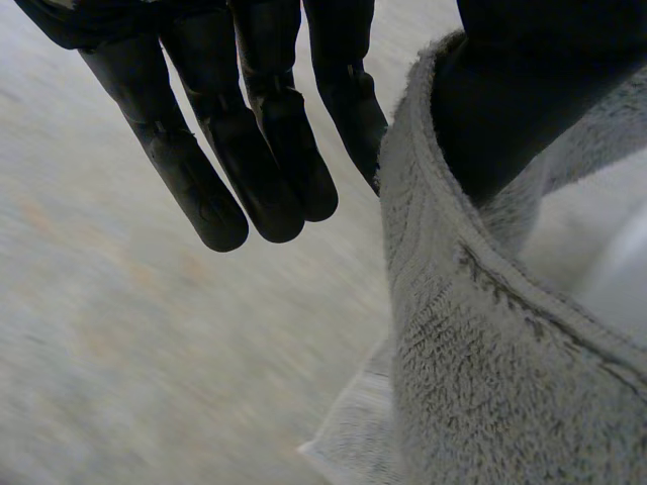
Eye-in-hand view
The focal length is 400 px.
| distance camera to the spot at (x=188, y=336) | 49.7 centimeters |
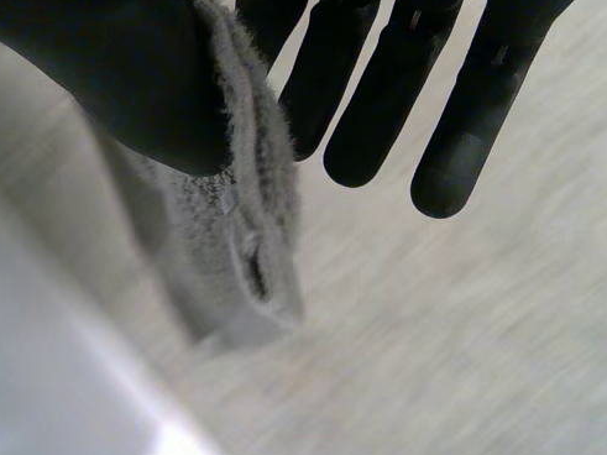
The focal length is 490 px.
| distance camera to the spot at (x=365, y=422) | 55.1 centimeters |
